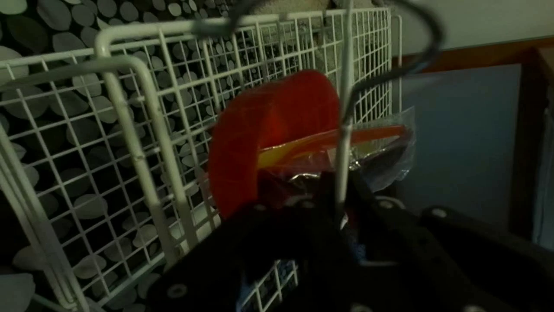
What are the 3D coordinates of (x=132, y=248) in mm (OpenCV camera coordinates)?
(-242, 152, 525)

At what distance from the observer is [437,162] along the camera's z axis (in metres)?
1.32

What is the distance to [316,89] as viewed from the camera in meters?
0.21

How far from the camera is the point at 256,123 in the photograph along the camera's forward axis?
0.17m

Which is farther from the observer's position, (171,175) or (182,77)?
(182,77)

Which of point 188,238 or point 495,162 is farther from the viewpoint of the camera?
point 495,162

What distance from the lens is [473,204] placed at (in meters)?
1.33

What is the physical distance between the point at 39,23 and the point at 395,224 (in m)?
0.47

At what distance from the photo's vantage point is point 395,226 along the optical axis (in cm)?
10.6

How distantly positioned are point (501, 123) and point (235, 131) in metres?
1.27

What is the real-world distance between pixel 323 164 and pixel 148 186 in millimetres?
110

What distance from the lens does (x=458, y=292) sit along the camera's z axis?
0.07 metres

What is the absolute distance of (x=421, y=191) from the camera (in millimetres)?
1415

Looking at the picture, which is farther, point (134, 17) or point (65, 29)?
point (134, 17)

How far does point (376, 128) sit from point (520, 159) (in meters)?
1.20

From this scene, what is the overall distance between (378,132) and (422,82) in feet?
3.58

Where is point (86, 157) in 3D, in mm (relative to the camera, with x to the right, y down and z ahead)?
(-272, 0, 449)

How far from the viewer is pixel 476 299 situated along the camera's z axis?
72mm

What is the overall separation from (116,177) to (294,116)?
1.248ft

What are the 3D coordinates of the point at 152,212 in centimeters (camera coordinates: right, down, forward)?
(-6.7, 2.9, 16.7)

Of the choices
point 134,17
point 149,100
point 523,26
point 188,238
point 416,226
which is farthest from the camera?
point 523,26

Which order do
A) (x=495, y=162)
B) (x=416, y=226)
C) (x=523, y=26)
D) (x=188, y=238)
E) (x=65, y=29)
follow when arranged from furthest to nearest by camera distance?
(x=495, y=162)
(x=523, y=26)
(x=65, y=29)
(x=188, y=238)
(x=416, y=226)

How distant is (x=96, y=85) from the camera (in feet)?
1.49
